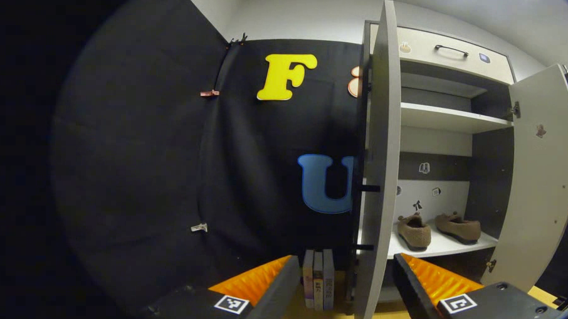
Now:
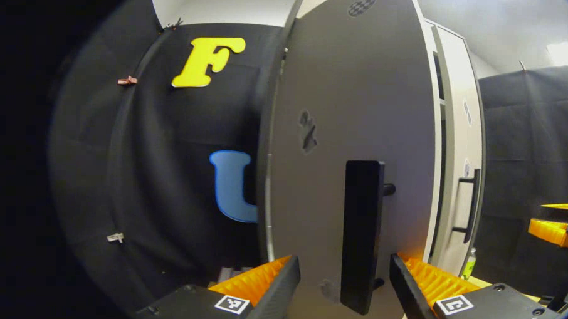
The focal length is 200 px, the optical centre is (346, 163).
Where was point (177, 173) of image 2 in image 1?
[266, 173]
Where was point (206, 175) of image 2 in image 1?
[293, 174]
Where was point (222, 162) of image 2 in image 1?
[309, 163]
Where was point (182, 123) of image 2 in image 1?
[270, 131]
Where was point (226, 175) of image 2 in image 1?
[311, 174]
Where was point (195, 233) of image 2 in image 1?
[279, 222]
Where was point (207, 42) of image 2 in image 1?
[281, 59]
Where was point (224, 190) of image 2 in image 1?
[309, 187]
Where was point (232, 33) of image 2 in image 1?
[301, 50]
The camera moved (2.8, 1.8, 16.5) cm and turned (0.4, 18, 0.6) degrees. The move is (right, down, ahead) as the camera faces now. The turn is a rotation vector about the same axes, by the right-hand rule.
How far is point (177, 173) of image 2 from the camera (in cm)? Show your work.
In image 1: (266, 173)
Lens distortion: too large to triangulate
Estimated depth ≈ 59.8 cm
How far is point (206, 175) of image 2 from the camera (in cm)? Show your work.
In image 1: (293, 174)
Lens distortion: too large to triangulate
Estimated depth ≈ 67.9 cm
